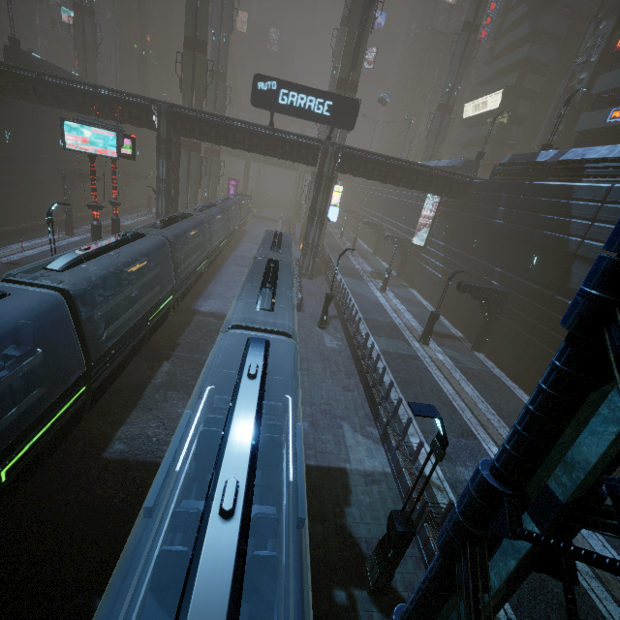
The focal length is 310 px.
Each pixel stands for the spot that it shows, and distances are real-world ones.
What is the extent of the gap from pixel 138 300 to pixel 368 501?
42.1 ft

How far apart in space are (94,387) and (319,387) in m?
9.15

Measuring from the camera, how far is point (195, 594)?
9.99ft

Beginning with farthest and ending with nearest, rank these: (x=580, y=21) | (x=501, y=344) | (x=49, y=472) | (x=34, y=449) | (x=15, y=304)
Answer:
(x=580, y=21), (x=501, y=344), (x=49, y=472), (x=15, y=304), (x=34, y=449)

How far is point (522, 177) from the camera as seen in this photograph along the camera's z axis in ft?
73.4

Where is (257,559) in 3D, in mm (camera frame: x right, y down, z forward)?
(-727, 3436, 4270)

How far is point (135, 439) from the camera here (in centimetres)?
1170

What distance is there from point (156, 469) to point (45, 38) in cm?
7706

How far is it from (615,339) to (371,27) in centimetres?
4045

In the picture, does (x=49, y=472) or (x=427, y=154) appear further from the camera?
(x=427, y=154)

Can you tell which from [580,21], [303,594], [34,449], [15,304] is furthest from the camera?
[580,21]

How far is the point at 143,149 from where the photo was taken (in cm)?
4956

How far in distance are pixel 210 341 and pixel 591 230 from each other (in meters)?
21.9

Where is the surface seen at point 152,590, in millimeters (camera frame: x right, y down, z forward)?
(-2124, 3785, 4184)

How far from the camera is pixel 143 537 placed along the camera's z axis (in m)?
8.86

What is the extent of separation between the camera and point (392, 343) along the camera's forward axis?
842 inches

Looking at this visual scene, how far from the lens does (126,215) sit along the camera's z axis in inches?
1575

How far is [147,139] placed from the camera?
163ft

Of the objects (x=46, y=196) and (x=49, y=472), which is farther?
(x=46, y=196)

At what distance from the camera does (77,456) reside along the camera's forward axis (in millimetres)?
10617

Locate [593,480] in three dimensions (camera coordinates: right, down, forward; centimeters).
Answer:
(288, 174, 315)

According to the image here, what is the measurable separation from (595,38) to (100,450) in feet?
169
